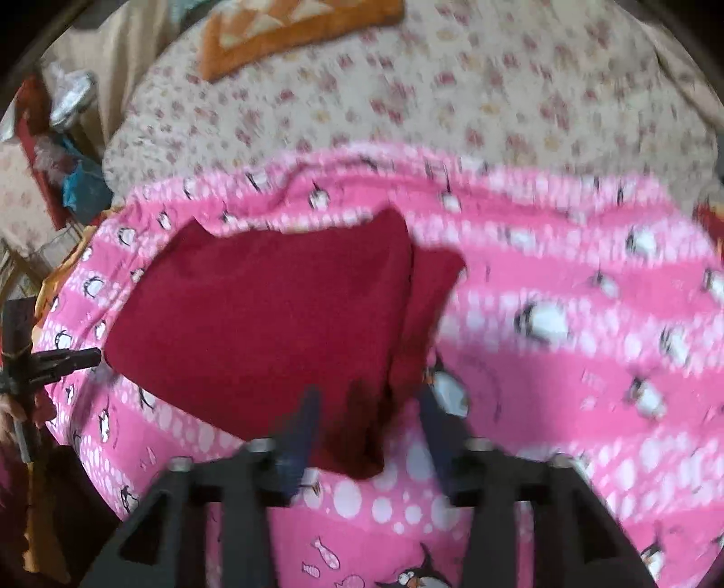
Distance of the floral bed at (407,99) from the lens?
It's about 31.0 cm away.

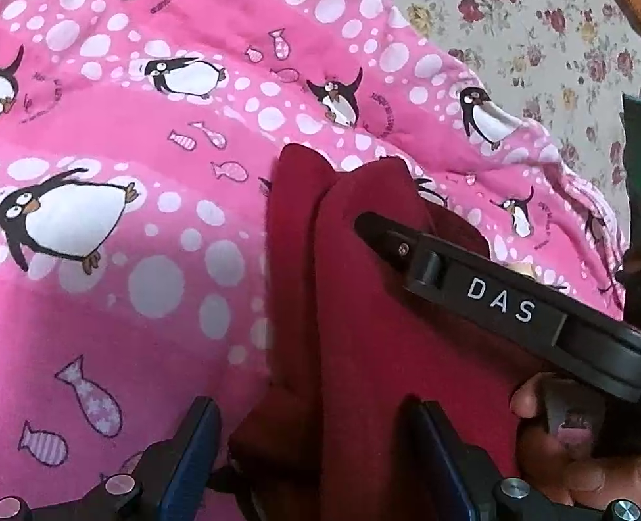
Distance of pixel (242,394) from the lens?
It's about 12.1 cm away.

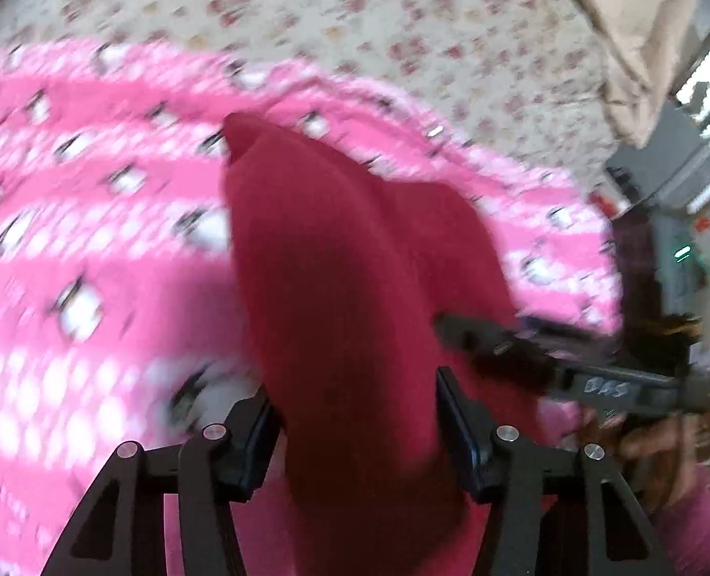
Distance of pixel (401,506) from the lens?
It's about 8.6 cm away.

